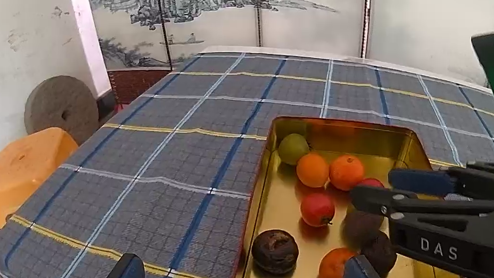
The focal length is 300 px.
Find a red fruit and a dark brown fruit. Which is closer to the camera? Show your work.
Red fruit: pixel (317, 208), depth ≈ 26.4 cm
Dark brown fruit: pixel (274, 249), depth ≈ 23.5 cm
Depths: 23.5 < 26.4
Closer: dark brown fruit
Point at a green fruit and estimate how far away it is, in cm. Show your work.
Pixel: (293, 147)
Endpoints: (281, 159), (304, 137)
Apparent span = sqrt((304 - 281)^2 + (159 - 137)^2) = 32 px
Physical span ≈ 3.7 cm
Depth = focal length * physical span / apparent span = 300 * 3.7 / 32 = 34.7 cm
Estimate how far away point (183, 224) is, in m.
0.297
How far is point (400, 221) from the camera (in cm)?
12.9
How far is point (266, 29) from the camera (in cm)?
115.9
